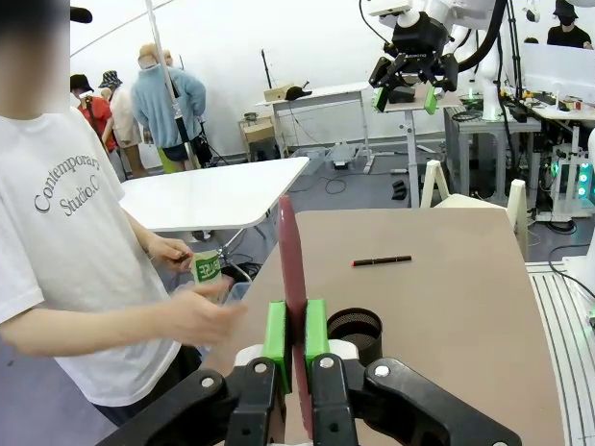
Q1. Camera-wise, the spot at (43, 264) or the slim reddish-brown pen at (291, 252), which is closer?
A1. slim reddish-brown pen at (291, 252)

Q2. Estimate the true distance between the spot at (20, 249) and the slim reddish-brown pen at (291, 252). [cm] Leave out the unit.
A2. 48.2

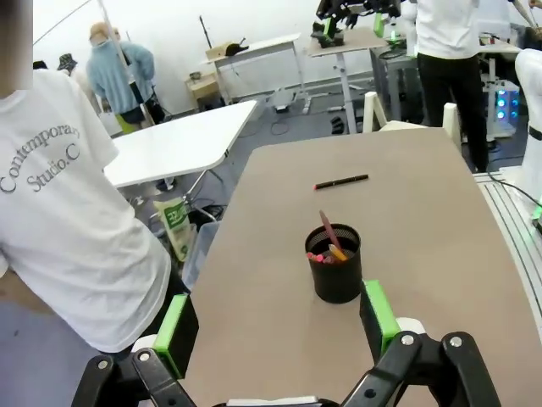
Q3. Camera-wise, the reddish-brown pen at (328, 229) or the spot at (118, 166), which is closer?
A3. reddish-brown pen at (328, 229)

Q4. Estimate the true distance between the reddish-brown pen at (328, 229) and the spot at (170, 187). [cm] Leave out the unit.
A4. 282.3

